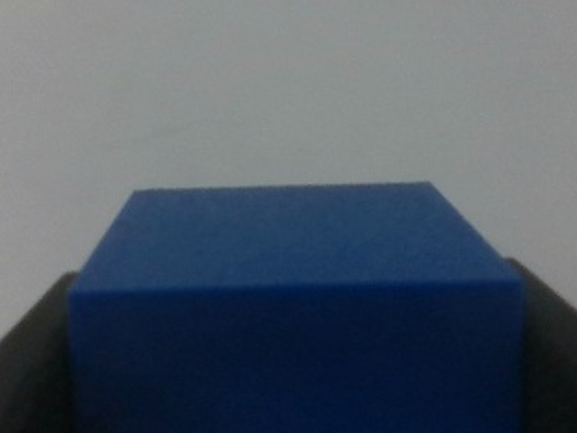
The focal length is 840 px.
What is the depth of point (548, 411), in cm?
9.3
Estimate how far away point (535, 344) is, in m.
0.095
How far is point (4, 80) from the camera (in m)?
0.278
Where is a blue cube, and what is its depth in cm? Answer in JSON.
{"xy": [299, 313], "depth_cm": 10.0}
